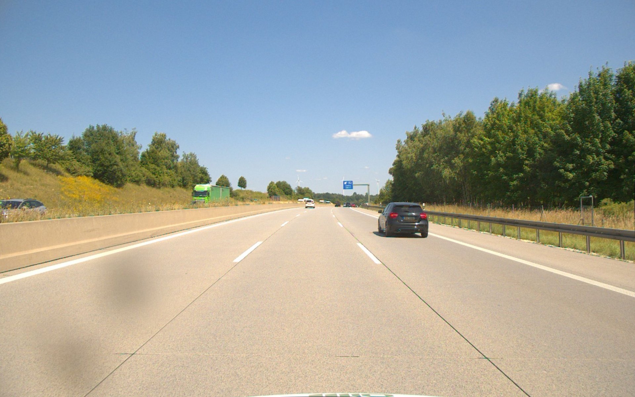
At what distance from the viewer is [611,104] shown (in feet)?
129

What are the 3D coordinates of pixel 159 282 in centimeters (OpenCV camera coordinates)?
(-291, 148, 951)

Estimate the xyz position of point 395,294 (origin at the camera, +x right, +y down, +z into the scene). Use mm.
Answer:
(1191, 1544, 8713)

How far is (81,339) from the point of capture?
5.71 metres

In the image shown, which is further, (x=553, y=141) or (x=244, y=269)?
(x=553, y=141)

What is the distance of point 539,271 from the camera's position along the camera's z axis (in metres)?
11.9

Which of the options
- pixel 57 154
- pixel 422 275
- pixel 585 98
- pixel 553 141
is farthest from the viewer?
pixel 57 154

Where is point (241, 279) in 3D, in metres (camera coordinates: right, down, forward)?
(-1.54, 1.51, 10.08)

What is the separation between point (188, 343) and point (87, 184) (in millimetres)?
81536

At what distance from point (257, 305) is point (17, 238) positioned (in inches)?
259

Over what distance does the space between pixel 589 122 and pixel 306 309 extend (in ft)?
129

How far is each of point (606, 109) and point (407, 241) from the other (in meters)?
27.7

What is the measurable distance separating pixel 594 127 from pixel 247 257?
3483 centimetres

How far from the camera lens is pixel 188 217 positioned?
1031 inches

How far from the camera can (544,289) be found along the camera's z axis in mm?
9389

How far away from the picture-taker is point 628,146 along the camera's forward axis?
1530 inches

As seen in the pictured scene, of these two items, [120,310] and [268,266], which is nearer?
[120,310]

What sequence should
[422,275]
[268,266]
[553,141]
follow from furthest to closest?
1. [553,141]
2. [268,266]
3. [422,275]

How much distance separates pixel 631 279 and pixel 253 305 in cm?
794

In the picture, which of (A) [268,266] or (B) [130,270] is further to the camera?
(A) [268,266]

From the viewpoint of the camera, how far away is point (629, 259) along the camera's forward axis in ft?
50.5

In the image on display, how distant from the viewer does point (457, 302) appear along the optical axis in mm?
8061

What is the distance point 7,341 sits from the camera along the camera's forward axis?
5.59 meters
